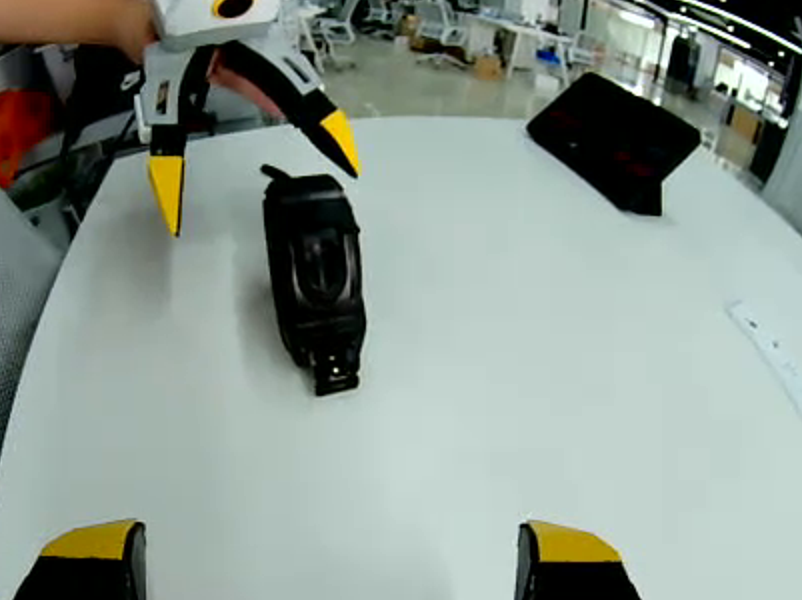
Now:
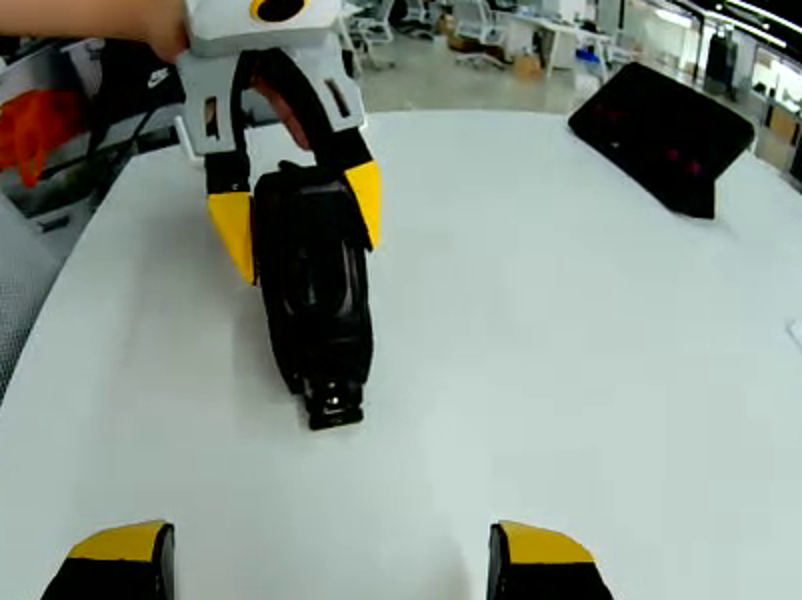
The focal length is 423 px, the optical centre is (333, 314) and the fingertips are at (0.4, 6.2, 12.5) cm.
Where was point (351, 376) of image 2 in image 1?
[349, 347]
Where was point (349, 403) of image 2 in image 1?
[349, 370]
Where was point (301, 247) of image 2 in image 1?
[312, 243]
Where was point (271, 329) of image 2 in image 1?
[277, 312]
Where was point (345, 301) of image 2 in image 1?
[344, 287]
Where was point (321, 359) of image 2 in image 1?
[322, 333]
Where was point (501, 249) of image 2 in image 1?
[464, 244]
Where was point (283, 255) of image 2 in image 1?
[291, 248]
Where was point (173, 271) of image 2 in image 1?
[172, 264]
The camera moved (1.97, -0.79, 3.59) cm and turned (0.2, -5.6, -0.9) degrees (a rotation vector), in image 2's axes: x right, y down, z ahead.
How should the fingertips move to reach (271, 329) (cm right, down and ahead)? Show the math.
In image 1: (277, 312)
Lens distortion: small
Corrected for the turn = (277, 312) rotated by (-0.2, 5.6, 0.9) degrees = (319, 313)
Shift in x = 319 - 271 = 48 px
Pixels from centre = 319 - 333 = -14 px
Depth = (focal length * move right - pixels from centre * move ahead) / shift = (423 * 1.97 - (-14) * 3.59) / 48 = (833.31 - (-50.26)) / 48 = 883.57 / 48 = 18.4 cm
Right of the camera = (x - centre x) * depth / focal length = (271 - 333) * 18.4 / 423 = -2.7 cm
Down from the camera = (y - centre y) * depth / focal length = (329 - 314) * 18.4 / 423 = 0.7 cm
Offset = (right, down, depth) - fingertips = (-2.7, 0.7, 18.4) - (0.4, 6.2, 12.5) = (-3.1, -5.5, 5.9) cm
Between the fingers? no
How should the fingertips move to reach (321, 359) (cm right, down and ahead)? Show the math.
In image 1: (322, 333)
Lens distortion: small
Corrected for the turn = (322, 333) rotated by (-0.2, 5.6, 0.9) degrees = (363, 335)
Shift in x = 363 - 321 = 42 px
Pixels from centre = 363 - 333 = 30 px
Depth = (focal length * move right - pixels from centre * move ahead) / shift = (423 * 1.97 - 30 * 3.59) / 42 = (833.31 - 107.7) / 42 = 725.61 / 42 = 17.3 cm
Right of the camera = (x - centre x) * depth / focal length = (321 - 333) * 17.3 / 423 = -0.5 cm
Down from the camera = (y - centre y) * depth / focal length = (359 - 314) * 17.3 / 423 = 1.8 cm
Offset = (right, down, depth) - fingertips = (-0.5, 1.8, 17.3) - (0.4, 6.2, 12.5) = (-0.9, -4.4, 4.8) cm
Between the fingers? no
